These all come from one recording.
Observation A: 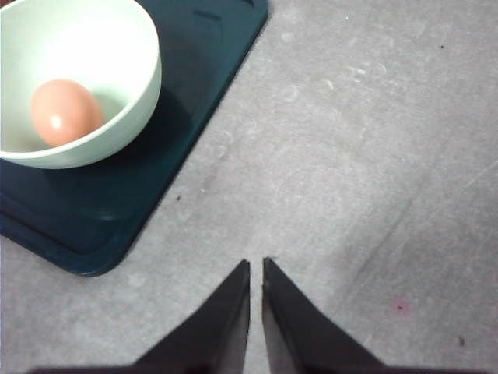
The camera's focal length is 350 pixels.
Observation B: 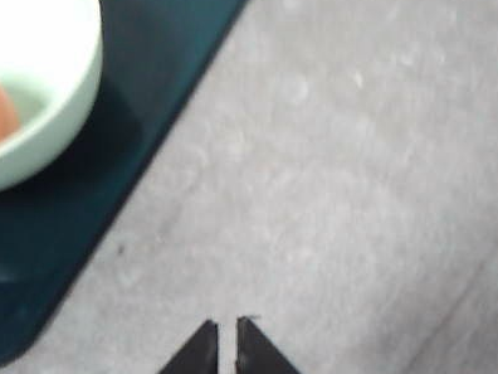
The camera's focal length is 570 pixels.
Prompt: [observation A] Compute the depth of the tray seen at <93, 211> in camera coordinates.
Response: Looks like 9.5 inches.

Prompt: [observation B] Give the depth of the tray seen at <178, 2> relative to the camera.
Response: Roughly 12.1 inches.

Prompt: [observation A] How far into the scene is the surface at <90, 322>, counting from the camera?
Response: The depth is 8.6 inches.

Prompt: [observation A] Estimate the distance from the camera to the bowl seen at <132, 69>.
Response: It's 10.1 inches away.

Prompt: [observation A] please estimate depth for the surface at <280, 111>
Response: The camera is 10.5 inches from the surface at <280, 111>.

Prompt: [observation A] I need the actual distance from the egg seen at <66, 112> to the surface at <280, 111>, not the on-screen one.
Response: I get 5.7 inches.

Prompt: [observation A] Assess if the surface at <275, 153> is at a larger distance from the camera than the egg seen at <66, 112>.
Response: yes

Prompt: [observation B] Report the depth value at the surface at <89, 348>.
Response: It's roughly 9.2 inches from the lens.

